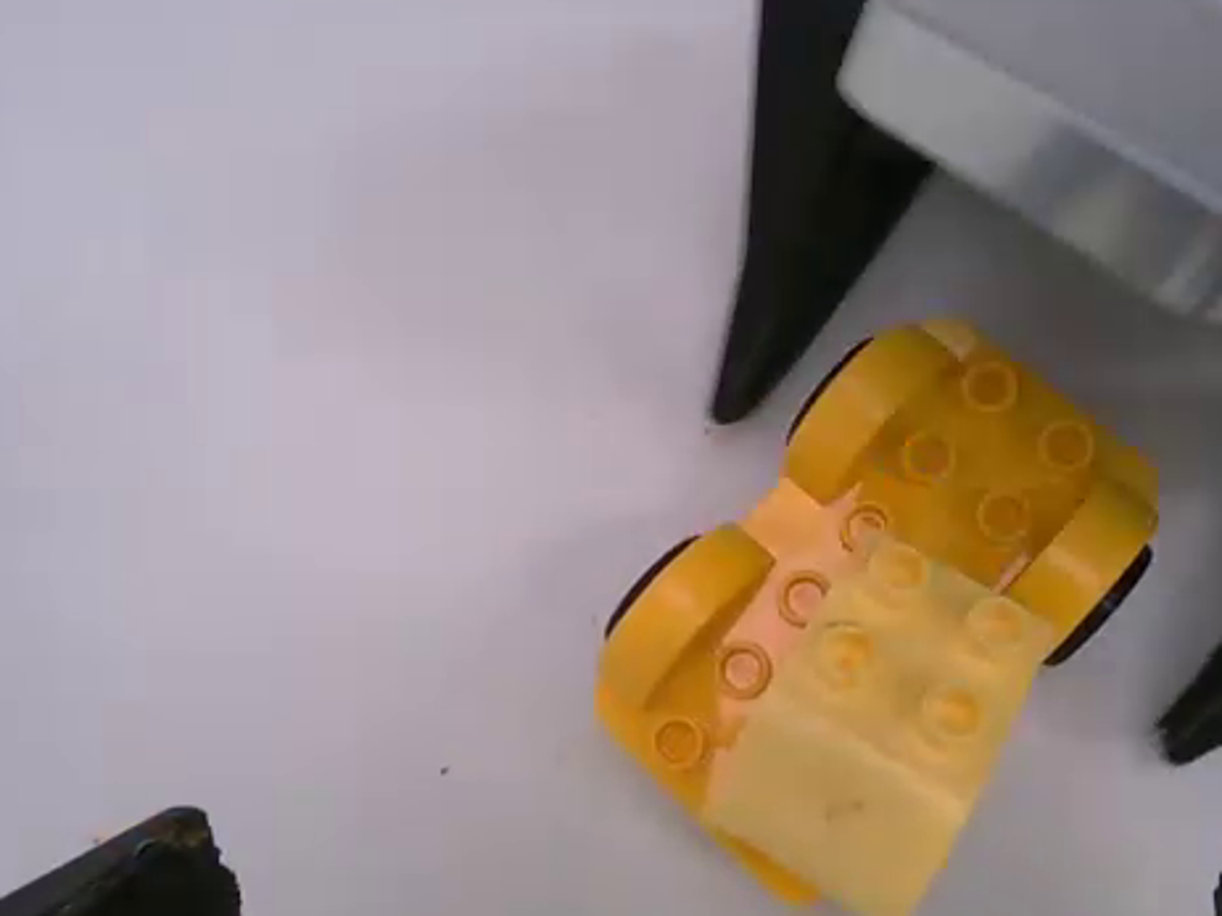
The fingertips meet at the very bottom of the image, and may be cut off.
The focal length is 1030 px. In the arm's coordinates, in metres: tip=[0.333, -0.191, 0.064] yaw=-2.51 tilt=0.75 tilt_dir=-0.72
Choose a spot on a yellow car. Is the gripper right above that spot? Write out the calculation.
Yellow car: at (867, 608)
Spot straight below the gripper: (802, 838)
Error right in the picture ~ 0.011 m
Error up in the picture ~ 0.034 m
Picture right, in the arm's axes = (cos(yaw), sin(yaw)) = (cos(-2.51), sin(-2.51)) = (-0.807, -0.590)
Picture up, in the arm's axes = (-sin(yaw), cos(yaw)) = (0.590, -0.807)
Move = error right * picture right + error up * picture up = 0.011 * (-0.807, -0.590) + 0.034 * (0.590, -0.807) = (0.011, -0.034) m
Goal = tip + move = (0.333, -0.191) + (0.011, -0.034) = (0.344, -0.225) m
Distance to move = sqrt(0.011**2 + (-0.034)**2) = 0.036 m
Lined up (within 0.02 m)? 0.036 >= 0.02, so no
